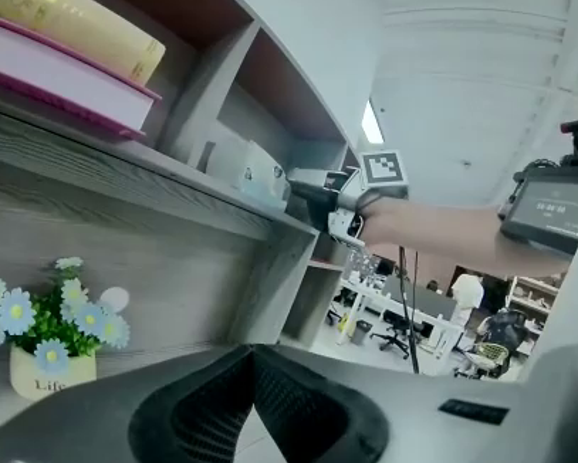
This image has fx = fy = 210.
The scene depth at point <428, 347> is 335.9 centimetres.
Relative to the camera, point <68, 289> sits at a depth of 15.8 centimetres.
Along the optical axis, point <179, 57> is offset behind point <77, 225> by 4.0 centimetres.
Point <323, 70> is at a depth of 53.7 centimetres.
Of point <347, 334> and point <213, 284>, nearest the camera position is point <213, 284>.
